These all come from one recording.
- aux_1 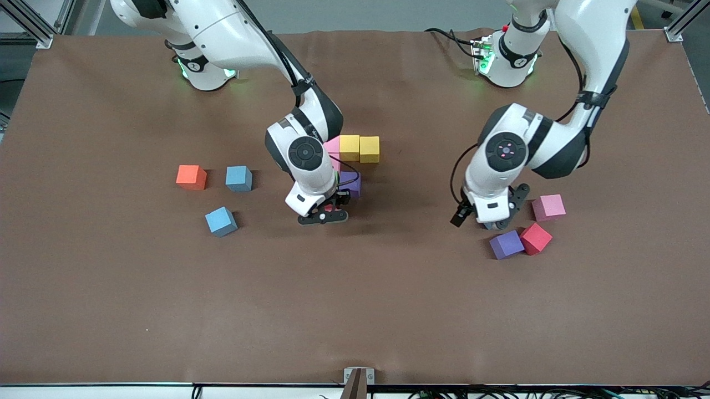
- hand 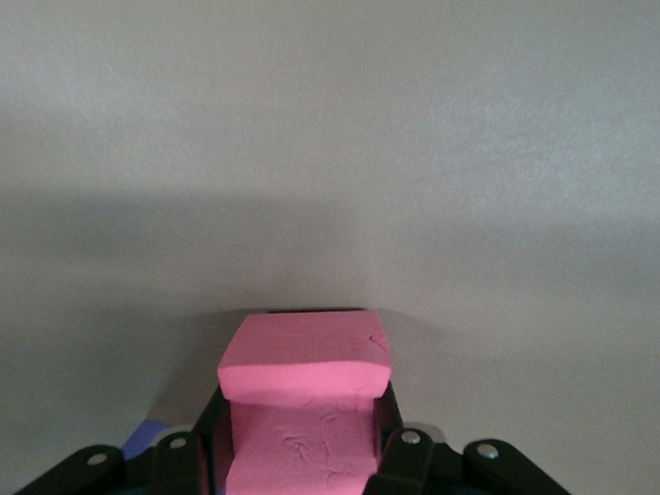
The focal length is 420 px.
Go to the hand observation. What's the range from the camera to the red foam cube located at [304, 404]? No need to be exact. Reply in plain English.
Seen from the camera, the red foam cube located at [304, 404] lies at a depth of 14 centimeters.

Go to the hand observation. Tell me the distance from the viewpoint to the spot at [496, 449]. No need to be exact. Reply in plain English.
Measured from the camera, the spot at [496, 449] is 10 centimeters away.

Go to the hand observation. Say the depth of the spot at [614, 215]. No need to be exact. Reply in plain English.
The camera's distance to the spot at [614, 215] comes out to 19 centimeters.

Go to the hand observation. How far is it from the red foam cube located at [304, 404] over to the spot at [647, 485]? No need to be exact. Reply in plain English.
The red foam cube located at [304, 404] and the spot at [647, 485] sit about 20 centimeters from each other.

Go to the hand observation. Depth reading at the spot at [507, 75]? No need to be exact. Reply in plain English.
The estimated depth of the spot at [507, 75] from the camera is 19 centimeters.

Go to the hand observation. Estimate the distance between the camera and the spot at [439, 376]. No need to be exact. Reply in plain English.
Along the camera's viewing axis, the spot at [439, 376] is 21 centimeters out.

